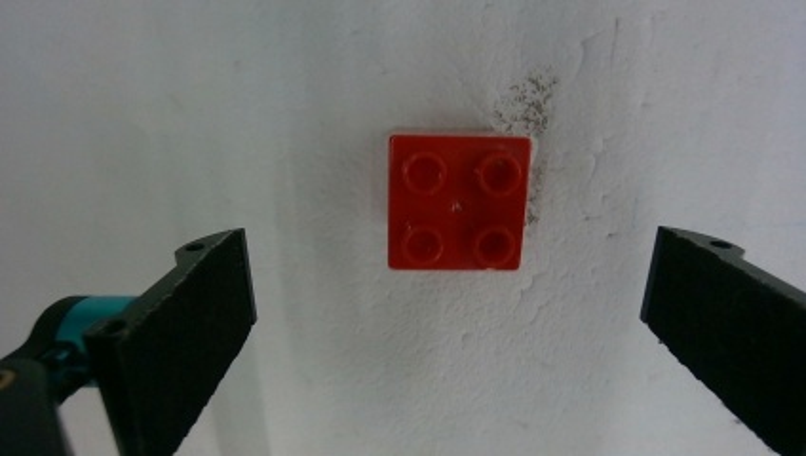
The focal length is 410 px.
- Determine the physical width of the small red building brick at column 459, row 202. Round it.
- ~3 cm
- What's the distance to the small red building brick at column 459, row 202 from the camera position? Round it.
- ~9 cm
